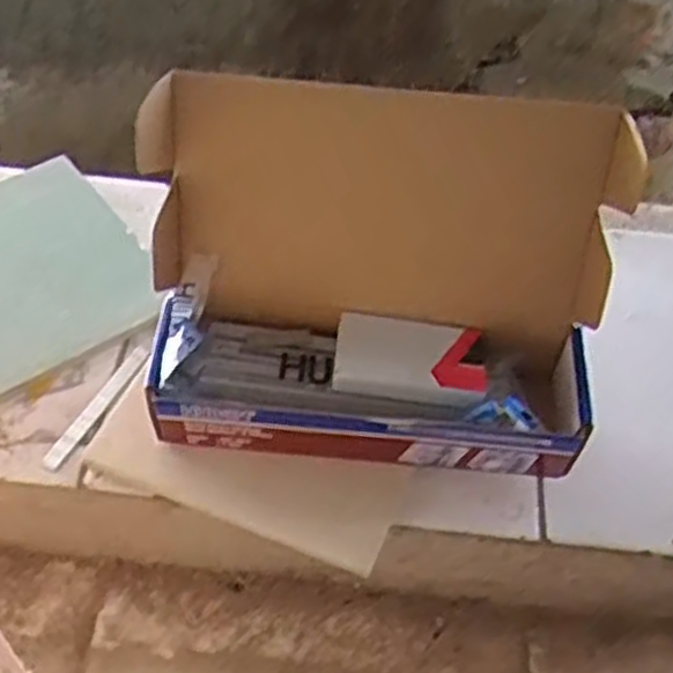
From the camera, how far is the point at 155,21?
6.921 feet

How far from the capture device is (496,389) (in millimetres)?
604

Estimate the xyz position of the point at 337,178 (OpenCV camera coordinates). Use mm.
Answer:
(0, -108, 628)

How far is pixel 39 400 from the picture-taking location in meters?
0.626

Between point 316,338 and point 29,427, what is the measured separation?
0.673 feet

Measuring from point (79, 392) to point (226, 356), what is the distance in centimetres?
11.9

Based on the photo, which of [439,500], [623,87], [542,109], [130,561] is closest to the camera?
[542,109]

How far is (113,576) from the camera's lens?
65.1 cm

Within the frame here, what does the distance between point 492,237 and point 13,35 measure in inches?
72.99

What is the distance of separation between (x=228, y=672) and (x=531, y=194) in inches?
14.86

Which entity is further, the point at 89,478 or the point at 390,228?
the point at 390,228

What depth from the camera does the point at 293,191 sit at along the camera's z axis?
0.639 metres

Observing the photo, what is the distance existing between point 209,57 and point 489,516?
5.885 feet

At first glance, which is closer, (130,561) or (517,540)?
(517,540)

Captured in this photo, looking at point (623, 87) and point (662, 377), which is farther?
point (623, 87)

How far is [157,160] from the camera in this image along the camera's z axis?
21.46 inches

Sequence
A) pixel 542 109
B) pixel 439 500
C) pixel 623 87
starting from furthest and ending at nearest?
pixel 623 87 → pixel 439 500 → pixel 542 109

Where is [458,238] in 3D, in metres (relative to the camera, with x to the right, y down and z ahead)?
(0.084, -0.067, 0.629)

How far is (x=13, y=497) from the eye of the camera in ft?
1.984

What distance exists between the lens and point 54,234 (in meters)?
0.693

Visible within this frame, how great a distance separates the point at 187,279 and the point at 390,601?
27.0cm

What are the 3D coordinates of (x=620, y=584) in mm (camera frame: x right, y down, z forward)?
(190, 166, 603)

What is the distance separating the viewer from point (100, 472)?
1.927 feet
